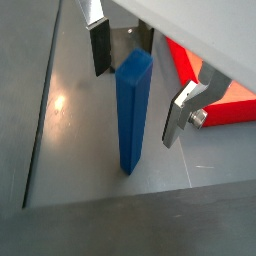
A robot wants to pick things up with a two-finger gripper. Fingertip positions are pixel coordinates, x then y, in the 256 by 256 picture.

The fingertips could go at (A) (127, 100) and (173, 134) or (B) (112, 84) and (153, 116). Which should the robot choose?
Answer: B

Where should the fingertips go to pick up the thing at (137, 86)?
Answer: [[115, 68], [154, 131]]

